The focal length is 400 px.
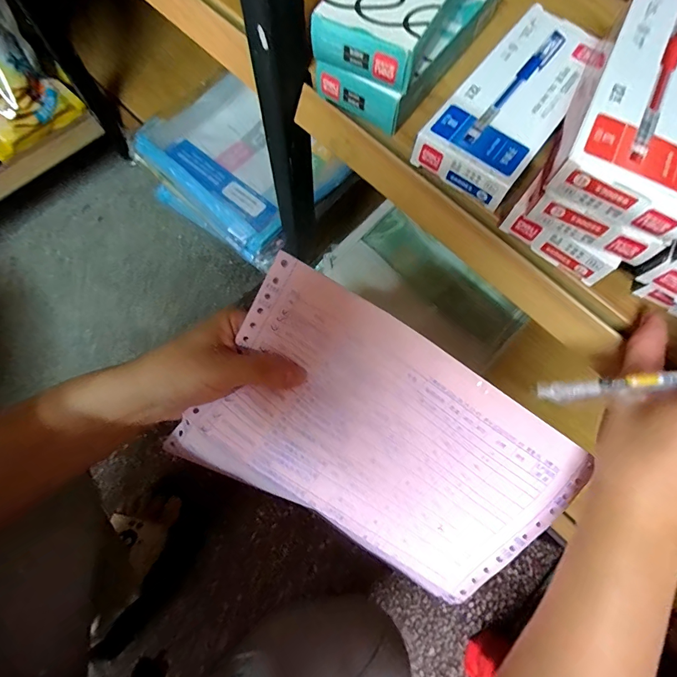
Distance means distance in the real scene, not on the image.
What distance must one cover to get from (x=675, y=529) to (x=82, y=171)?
3.150ft

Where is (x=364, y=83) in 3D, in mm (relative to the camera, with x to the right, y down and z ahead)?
(17, -167, 263)

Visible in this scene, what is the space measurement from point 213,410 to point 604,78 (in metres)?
0.299

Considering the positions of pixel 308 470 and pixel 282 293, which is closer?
pixel 282 293

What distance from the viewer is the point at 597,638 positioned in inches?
7.93

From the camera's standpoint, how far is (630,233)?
214mm

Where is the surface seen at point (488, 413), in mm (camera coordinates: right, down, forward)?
(92, 46, 247)

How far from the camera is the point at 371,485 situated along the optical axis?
0.274 meters

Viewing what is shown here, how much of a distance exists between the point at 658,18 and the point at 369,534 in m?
0.358

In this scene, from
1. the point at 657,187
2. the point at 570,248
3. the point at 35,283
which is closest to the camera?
the point at 657,187

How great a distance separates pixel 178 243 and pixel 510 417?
75.0 cm

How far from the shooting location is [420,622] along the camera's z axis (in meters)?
0.616

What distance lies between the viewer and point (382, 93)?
26.1cm

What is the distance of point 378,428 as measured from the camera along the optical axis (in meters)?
0.263

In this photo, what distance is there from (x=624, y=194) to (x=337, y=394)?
187mm

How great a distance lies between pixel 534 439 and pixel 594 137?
0.170m

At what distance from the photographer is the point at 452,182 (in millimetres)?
271

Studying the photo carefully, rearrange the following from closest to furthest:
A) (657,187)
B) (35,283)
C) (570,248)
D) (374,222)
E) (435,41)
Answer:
(657,187)
(570,248)
(435,41)
(374,222)
(35,283)

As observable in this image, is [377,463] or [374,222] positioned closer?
[377,463]

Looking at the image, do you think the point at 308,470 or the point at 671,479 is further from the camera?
the point at 308,470

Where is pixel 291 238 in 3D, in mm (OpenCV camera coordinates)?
(-55, -118, 473)

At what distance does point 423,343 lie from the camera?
24.4 centimetres

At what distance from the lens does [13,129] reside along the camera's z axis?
67.8cm
